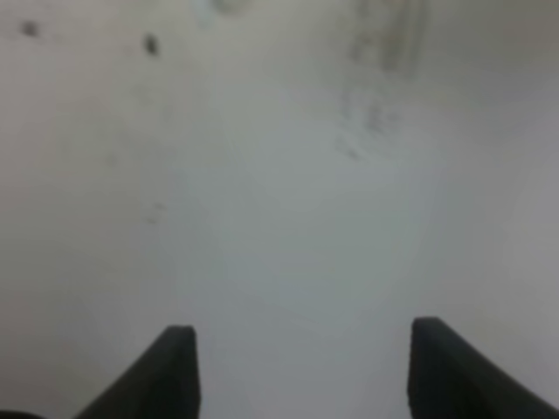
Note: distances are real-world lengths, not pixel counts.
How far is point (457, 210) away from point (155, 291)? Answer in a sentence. In the real scene, point (457, 210) and point (155, 291) are separated by 20.0 centimeters, point to point.
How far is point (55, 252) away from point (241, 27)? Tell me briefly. The Euclidean distance from point (55, 252) to point (241, 27) measures 17.7 centimeters.
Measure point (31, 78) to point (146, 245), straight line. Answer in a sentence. The segment joining point (31, 78) and point (146, 245) has a length of 11.9 centimeters.
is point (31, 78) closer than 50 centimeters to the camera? Yes
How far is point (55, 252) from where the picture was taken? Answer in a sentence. From where the picture was taken, point (55, 252) is about 32.3 centimeters away.
